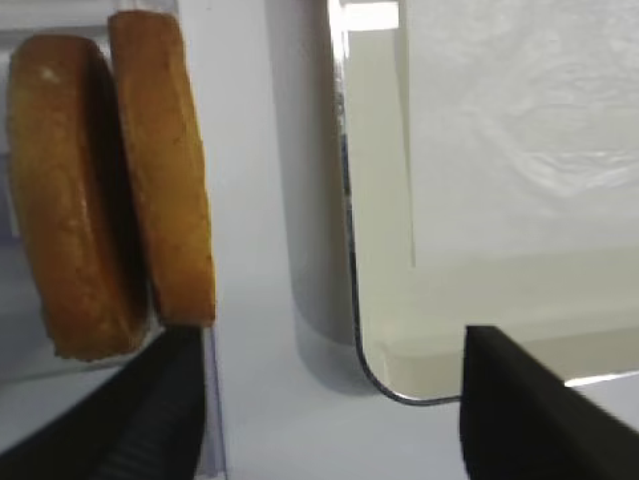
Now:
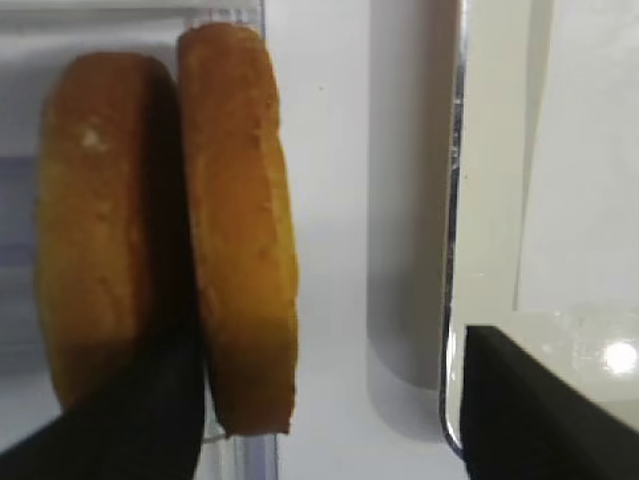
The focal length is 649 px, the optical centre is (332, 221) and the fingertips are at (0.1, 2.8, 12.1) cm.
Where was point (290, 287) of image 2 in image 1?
[198, 167]
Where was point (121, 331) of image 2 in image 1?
[75, 206]
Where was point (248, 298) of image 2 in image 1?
[166, 174]
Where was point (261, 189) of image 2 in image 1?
[171, 97]
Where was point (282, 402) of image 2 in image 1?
[201, 273]
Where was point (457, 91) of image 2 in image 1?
[337, 70]
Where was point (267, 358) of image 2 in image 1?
[185, 224]
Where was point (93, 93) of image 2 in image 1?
[48, 49]
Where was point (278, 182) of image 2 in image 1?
[184, 94]
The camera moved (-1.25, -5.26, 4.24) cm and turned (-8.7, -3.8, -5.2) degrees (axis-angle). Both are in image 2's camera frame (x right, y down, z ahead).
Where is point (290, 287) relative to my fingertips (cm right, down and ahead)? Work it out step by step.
In image 1: (198, 167)
Lens distortion: small
Corrected for the turn = (198, 167) rotated by (8.7, 3.8, 5.2) degrees = (250, 57)
Parallax in y = 57 - 287 = -230 px
Pixels from centre = 57 - 221 = -164 px
Depth = (focal length * move down - pixels from centre * move ahead) / parallax = (649 * (-5.26) - (-164) * 4.24) / (-230) = (-3413.74 - (-695.36)) / (-230) = -2718.38 / (-230) = 11.8 cm
Right of the camera = (x - centre x) * depth / focal length = (290 - 332) * 11.8 / 649 = -0.8 cm
Down from the camera = (y - centre y) * depth / focal length = (287 - 221) * 11.8 / 649 = 1.2 cm
Offset = (right, down, depth) - fingertips = (-0.8, 1.2, 11.8) - (0.1, 2.8, 12.1) = (-0.9, -1.6, -0.3) cm
Between the fingers? maybe
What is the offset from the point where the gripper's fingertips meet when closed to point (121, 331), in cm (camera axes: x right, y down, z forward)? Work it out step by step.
In image 1: (75, 206)
Lens distortion: small
Corrected for the turn = (75, 206) rotated by (8.7, 3.8, 5.2) degrees = (126, 87)
Parallax in y = 87 - 331 = -244 px
Pixels from centre = 87 - 221 = -134 px
Depth = (focal length * move down - pixels from centre * move ahead) / parallax = (649 * (-5.26) - (-134) * 4.24) / (-244) = (-3413.74 - (-568.16)) / (-244) = -2845.58 / (-244) = 11.7 cm
Right of the camera = (x - centre x) * depth / focal length = (121 - 332) * 11.7 / 649 = -3.8 cm
Down from the camera = (y - centre y) * depth / focal length = (331 - 221) * 11.7 / 649 = 2.0 cm
Offset = (right, down, depth) - fingertips = (-3.8, 2.0, 11.7) - (0.1, 2.8, 12.1) = (-3.9, -0.8, -0.4) cm
Between the fingers? maybe
